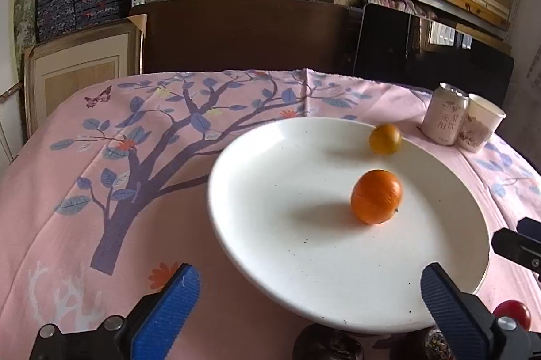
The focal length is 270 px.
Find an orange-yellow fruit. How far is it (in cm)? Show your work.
Position in the image: (375, 198)
Edges: (366, 223), (386, 170)
Span in pixels = √((386 − 366)² + (223 − 170)²) = 57 px
True span ≈ 4.7 cm
Distance = focal length × true span ÷ span in pixels = 270 × 4.7 ÷ 57 = 22.3 cm
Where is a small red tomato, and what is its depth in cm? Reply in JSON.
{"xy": [511, 308], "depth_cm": 15.6}
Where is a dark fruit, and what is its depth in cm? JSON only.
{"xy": [329, 358], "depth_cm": 12.4}
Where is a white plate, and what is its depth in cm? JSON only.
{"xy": [280, 186], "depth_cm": 25.7}
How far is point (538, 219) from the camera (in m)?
0.287
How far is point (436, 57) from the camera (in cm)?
103.3
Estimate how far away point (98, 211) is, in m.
0.197
